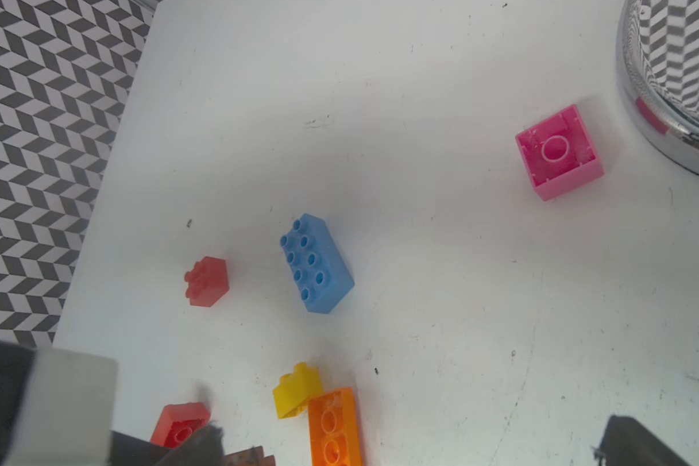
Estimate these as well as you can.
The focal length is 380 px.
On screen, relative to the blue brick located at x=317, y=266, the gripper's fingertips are lower.
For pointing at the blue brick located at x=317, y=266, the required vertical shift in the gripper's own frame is down.
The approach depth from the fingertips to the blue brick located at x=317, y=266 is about 158 mm.
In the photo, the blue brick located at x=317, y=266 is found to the left of the gripper.
